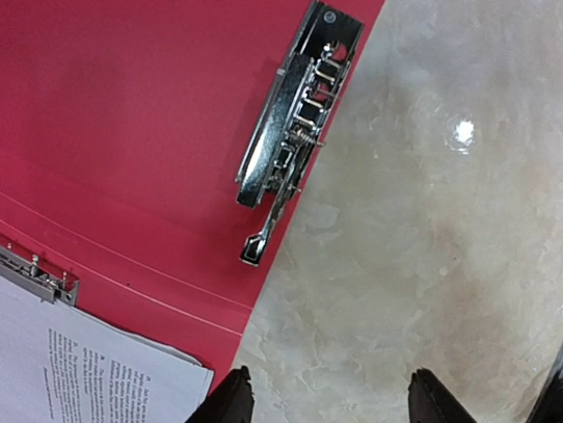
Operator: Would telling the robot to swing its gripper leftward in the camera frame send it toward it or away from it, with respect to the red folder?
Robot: Toward it.
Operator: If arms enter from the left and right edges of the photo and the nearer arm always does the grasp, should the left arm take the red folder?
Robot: Yes.
